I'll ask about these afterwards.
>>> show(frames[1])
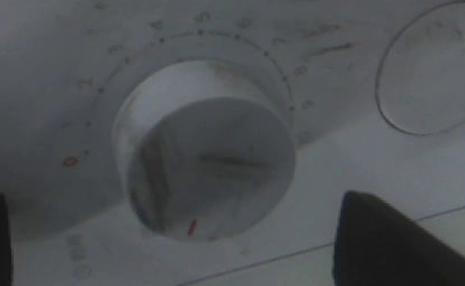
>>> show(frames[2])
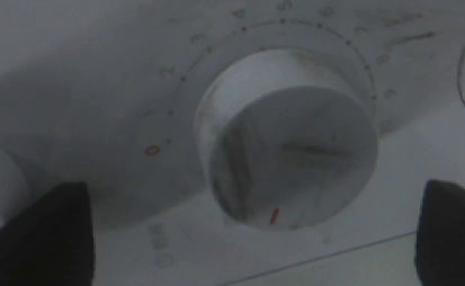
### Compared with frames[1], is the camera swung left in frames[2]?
yes

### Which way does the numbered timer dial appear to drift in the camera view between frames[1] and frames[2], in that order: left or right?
right

